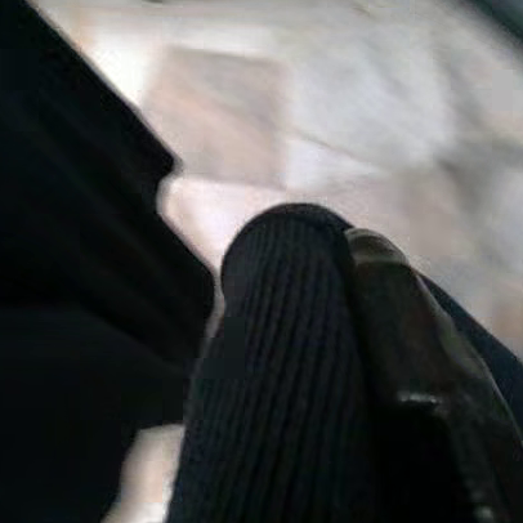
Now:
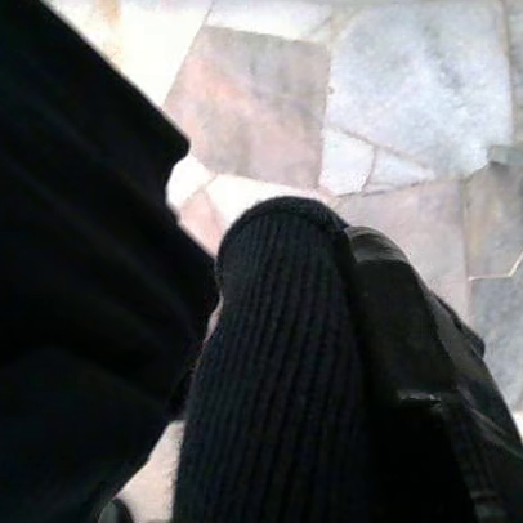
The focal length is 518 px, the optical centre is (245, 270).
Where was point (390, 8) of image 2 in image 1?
[339, 28]
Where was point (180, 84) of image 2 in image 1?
[152, 98]
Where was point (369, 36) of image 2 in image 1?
[320, 53]
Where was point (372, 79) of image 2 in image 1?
[325, 89]
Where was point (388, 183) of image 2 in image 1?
[343, 179]
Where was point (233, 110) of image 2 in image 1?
[198, 119]
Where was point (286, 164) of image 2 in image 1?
[249, 165]
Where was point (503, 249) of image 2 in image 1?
[450, 233]
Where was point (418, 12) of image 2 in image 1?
[363, 31]
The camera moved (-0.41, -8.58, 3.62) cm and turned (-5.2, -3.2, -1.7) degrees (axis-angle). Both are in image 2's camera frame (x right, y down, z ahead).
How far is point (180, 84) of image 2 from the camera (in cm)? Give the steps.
In image 1: (152, 98)
Lens distortion: small
Without the rotation = (152, 98) rotated by (5.2, 3.2, 1.7) degrees = (185, 43)
Shift in y = 43 − 84 = -41 px
Pixels from centre = 43 − 270 = -227 px
Depth = (focal length × move down − pixels from centre × move ahead) / shift = (518 × (-8.58) − (-227) × 3.62) / (-41) = (-4444.44 − (-821.74)) / (-41) = -3622.7 / (-41) = 88.4 cm
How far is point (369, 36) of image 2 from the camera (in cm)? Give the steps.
In image 1: (320, 53)
Lens distortion: small
Without the rotation = (320, 53) rotated by (5.2, 3.2, 1.7) degrees = (361, -4)
Shift in y = -4 − 36 = -40 px
Pixels from centre = -4 − 270 = -274 px
Depth = (focal length × move down − pixels from centre × move ahead) / shift = (518 × (-8.58) − (-274) × 3.62) / (-40) = (-4444.44 − (-991.88)) / (-40) = -3452.56 / (-40) = 86.3 cm
